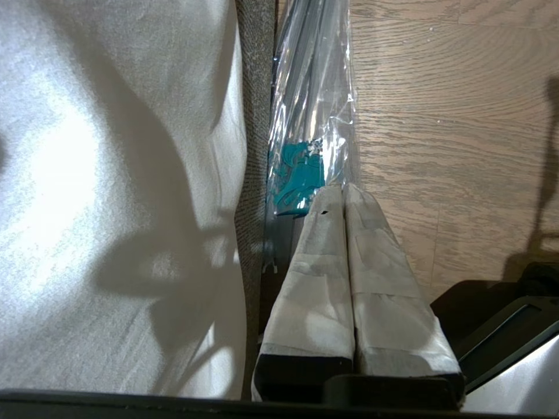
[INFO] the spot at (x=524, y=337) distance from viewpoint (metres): 0.37
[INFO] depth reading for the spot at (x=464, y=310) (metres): 0.59
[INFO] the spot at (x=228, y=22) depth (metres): 0.22
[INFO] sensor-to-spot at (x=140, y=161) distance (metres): 0.14
